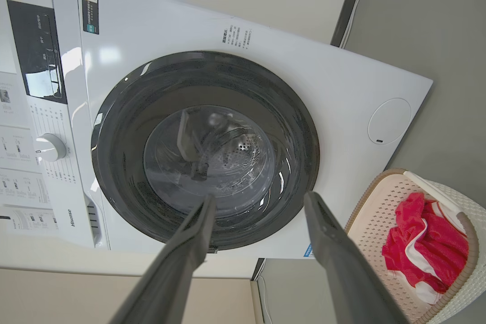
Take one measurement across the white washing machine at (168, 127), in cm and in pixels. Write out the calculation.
Physical size ≈ 92.5 cm
Edges: (32, 119), (399, 141)
Size in pixels = √((399 − 32)² + (141 − 119)²) = 368 px
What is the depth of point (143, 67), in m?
0.430
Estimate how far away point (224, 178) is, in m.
0.619
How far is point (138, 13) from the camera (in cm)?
39.5
